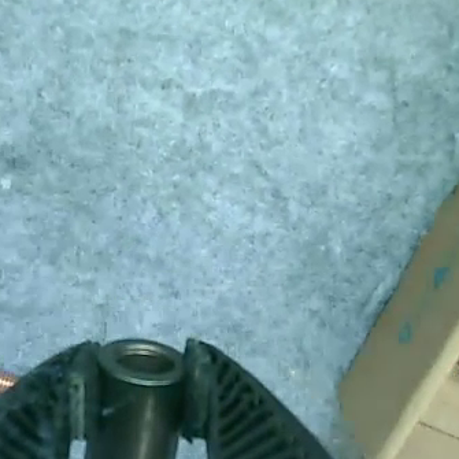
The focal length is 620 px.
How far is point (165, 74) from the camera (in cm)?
20.8
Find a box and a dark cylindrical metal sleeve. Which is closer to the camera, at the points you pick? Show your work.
Box: at (408, 403), depth ≈ 18.4 cm
Dark cylindrical metal sleeve: at (134, 436), depth ≈ 11.3 cm
Depths: 11.3 < 18.4
Closer: dark cylindrical metal sleeve
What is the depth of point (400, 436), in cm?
18.5
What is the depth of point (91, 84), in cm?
20.8
